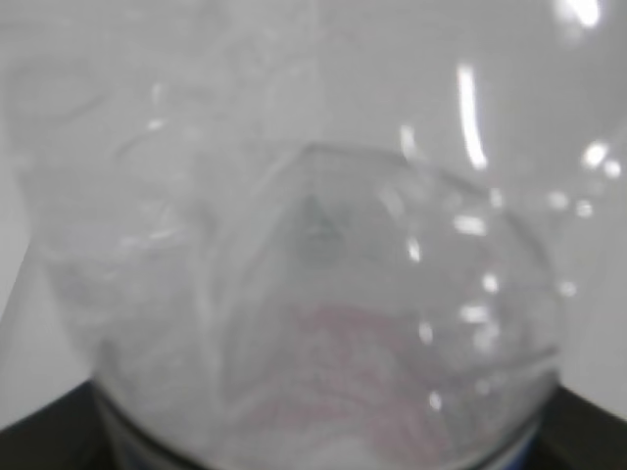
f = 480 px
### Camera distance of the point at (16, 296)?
about 405 mm

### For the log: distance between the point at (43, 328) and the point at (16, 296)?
about 37 mm

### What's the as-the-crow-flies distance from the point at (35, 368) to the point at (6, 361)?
about 23 mm

